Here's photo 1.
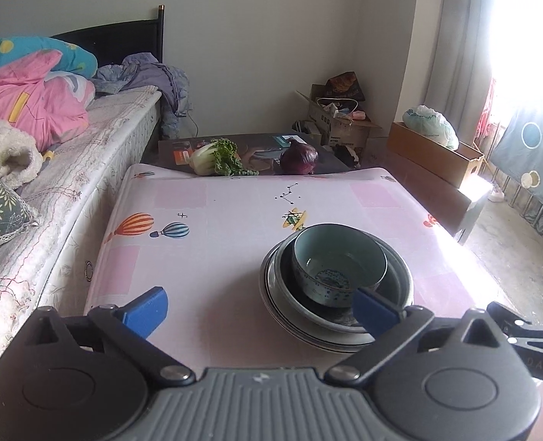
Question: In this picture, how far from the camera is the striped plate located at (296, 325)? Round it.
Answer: 28 centimeters

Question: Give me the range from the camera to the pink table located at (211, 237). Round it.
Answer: 44 centimeters

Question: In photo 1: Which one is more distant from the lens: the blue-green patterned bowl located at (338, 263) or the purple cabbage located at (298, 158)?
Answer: the purple cabbage

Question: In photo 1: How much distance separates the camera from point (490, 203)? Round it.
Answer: 183 centimeters

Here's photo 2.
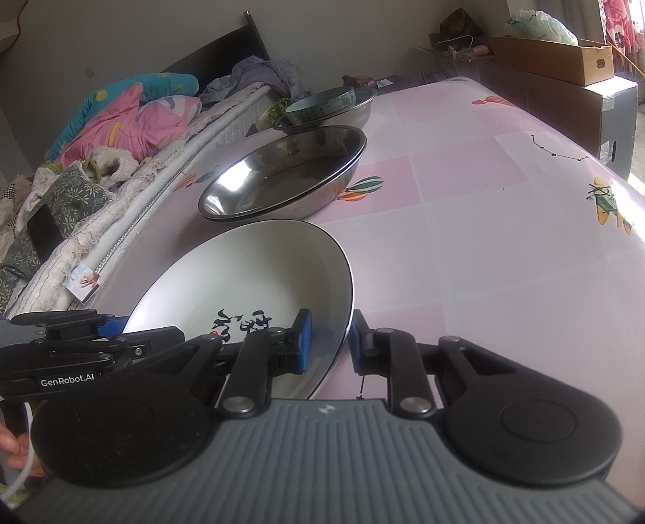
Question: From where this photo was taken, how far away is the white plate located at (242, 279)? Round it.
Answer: 21 centimeters

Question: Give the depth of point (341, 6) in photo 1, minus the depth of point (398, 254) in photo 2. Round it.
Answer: 134 centimeters

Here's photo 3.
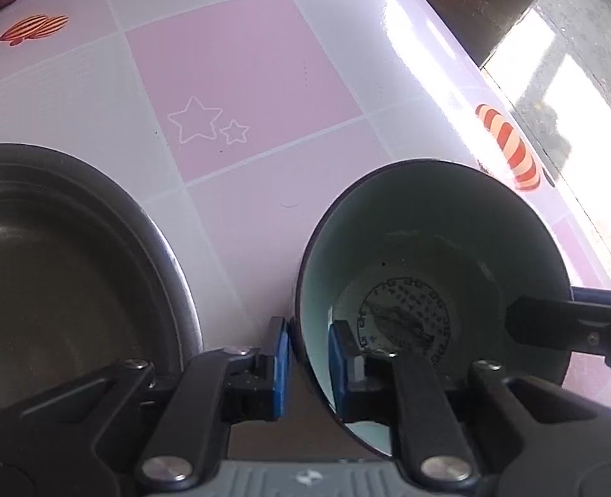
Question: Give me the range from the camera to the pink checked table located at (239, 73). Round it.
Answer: 23 centimeters

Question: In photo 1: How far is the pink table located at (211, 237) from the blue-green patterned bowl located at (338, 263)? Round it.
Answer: 20 centimeters

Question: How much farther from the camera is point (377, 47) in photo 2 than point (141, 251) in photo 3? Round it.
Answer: 144 centimeters

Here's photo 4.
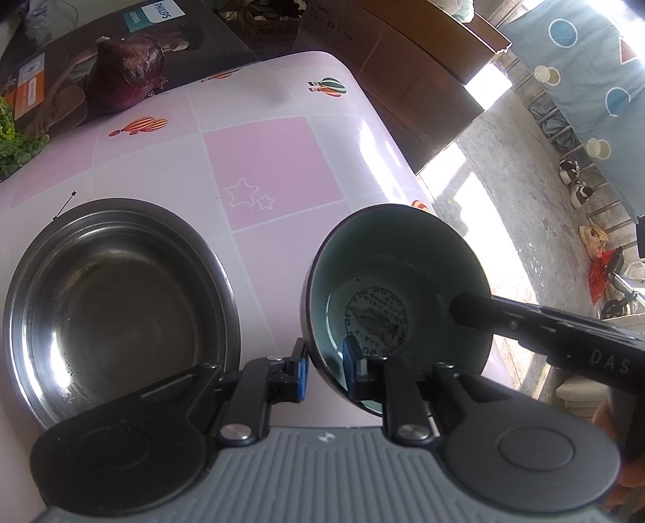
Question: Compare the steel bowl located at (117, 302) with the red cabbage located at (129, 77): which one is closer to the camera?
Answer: the steel bowl

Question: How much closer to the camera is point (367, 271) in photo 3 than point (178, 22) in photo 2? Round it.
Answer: 127 centimeters

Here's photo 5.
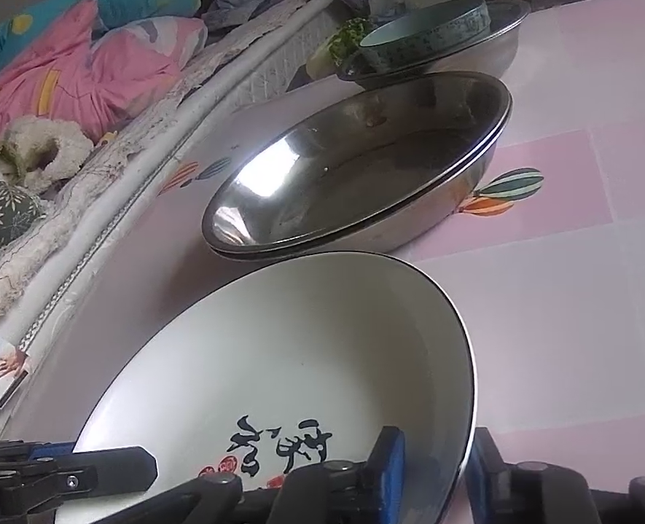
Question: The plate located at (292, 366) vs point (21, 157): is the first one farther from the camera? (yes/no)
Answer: no

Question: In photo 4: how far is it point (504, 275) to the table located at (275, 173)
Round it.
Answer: 101 centimeters

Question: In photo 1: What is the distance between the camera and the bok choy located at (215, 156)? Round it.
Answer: 66 centimeters

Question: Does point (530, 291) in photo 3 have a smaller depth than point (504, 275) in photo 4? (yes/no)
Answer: yes

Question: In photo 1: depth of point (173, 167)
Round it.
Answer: 73 centimeters

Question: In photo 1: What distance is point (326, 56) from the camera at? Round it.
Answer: 176 centimeters

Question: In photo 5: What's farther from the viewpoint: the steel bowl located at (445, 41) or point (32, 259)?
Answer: point (32, 259)

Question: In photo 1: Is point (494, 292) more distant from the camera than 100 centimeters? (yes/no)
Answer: no

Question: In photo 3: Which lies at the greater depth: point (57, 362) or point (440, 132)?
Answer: point (440, 132)

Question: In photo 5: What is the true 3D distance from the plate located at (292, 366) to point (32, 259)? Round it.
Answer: 45 centimeters

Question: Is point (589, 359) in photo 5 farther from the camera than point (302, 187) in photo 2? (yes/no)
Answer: no

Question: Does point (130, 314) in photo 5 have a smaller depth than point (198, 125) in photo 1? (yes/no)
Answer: yes

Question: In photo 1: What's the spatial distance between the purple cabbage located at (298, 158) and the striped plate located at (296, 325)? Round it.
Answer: 51 centimeters

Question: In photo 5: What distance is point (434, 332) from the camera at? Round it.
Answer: 16 centimeters

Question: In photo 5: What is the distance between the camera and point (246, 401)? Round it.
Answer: 21 centimeters

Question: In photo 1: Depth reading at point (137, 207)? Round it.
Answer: 48 centimeters

